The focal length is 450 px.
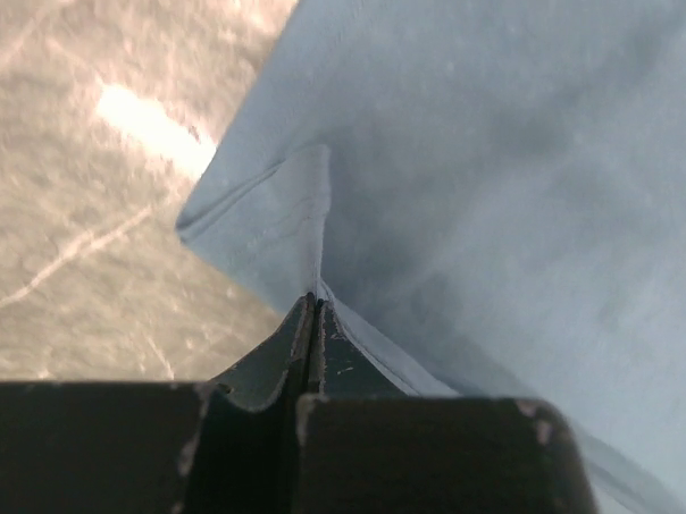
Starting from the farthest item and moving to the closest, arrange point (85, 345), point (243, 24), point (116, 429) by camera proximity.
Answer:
point (85, 345), point (243, 24), point (116, 429)

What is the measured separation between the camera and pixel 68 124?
0.160 m

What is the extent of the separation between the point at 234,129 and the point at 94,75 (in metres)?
0.051

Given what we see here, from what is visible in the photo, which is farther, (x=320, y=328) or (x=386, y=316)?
(x=386, y=316)

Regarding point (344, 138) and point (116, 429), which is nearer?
point (116, 429)

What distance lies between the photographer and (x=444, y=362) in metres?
0.218

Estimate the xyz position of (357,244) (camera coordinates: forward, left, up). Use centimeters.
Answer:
(19.0, -0.6, 0.5)

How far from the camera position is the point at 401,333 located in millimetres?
209

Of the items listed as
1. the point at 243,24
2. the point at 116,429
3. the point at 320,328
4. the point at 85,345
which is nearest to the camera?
the point at 116,429

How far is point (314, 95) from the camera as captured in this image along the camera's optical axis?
16.4 cm

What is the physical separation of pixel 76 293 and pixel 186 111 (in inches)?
3.70

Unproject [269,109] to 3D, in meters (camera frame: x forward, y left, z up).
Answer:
(0.165, 0.027, 0.055)

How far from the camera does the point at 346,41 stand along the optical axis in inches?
6.20

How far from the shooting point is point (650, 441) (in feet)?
0.829

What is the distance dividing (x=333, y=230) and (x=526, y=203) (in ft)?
0.271

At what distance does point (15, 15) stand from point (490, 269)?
20.2cm

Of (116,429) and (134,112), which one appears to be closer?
(116,429)

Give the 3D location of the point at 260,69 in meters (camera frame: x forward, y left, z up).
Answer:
(0.158, 0.030, 0.067)

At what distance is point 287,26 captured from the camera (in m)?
0.153

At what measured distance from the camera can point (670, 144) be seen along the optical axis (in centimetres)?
18.4

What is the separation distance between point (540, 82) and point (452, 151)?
1.60 inches

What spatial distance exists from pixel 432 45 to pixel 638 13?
0.077 m

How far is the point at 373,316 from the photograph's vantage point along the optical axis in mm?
205
